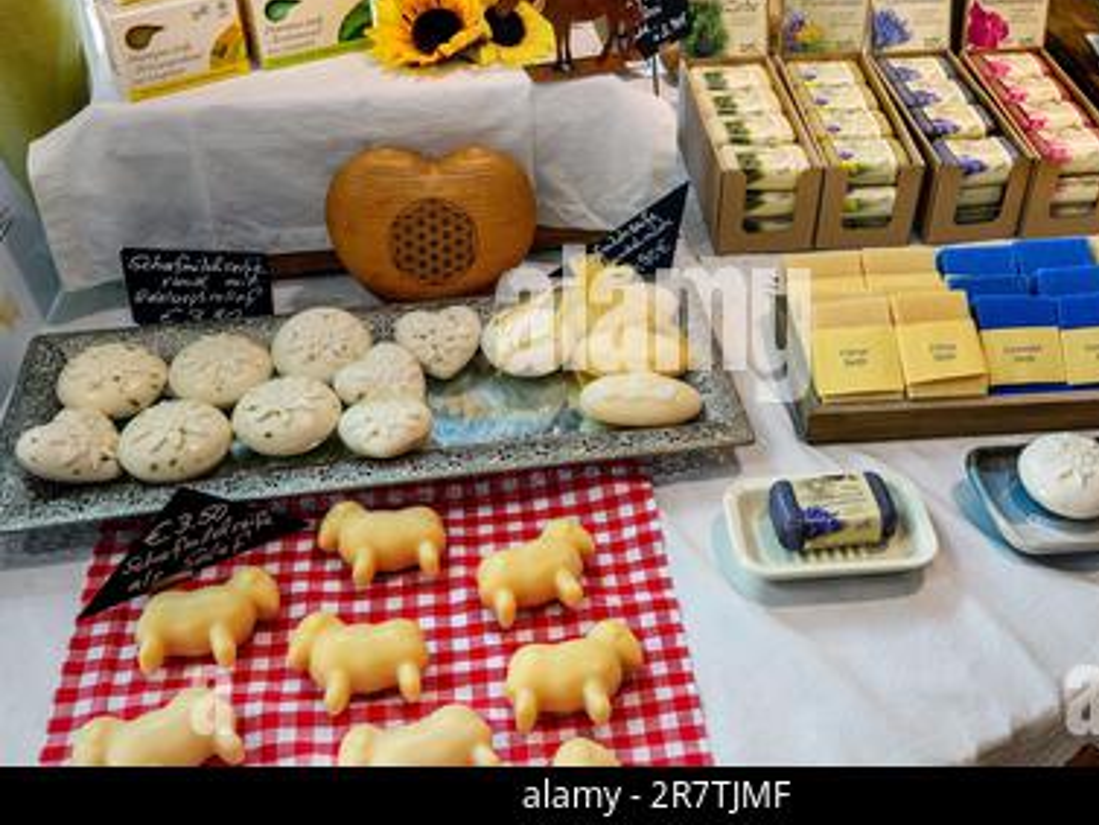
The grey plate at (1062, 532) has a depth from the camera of 46.0 inches.
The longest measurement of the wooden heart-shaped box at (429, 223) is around 5.8 inches.
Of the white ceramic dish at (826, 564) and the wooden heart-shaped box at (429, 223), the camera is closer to the white ceramic dish.
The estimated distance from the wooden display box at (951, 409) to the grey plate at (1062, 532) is 4.7 inches.
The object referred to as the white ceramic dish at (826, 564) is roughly 5.1 inches long.
